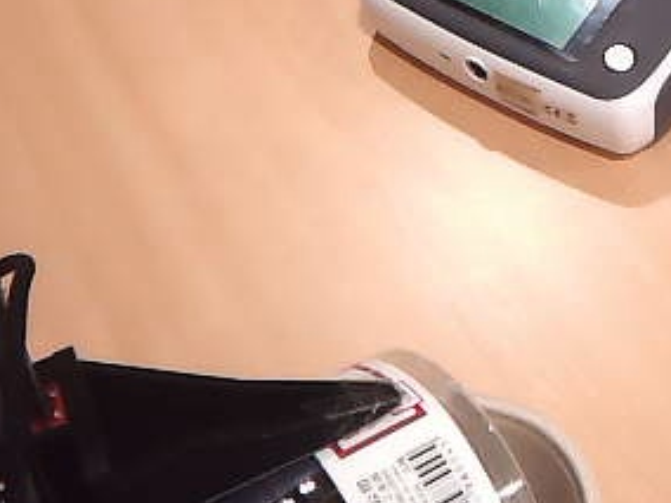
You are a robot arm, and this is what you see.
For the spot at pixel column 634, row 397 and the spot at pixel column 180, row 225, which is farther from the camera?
the spot at pixel column 180, row 225
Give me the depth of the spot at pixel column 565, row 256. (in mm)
461 millimeters
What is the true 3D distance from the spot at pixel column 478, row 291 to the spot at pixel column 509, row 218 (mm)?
39 millimeters
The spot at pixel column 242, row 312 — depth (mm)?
478 millimeters
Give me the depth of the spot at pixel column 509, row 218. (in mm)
477 millimeters
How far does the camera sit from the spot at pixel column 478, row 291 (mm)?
461 millimeters
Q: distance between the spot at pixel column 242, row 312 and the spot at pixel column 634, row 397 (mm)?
170 millimeters
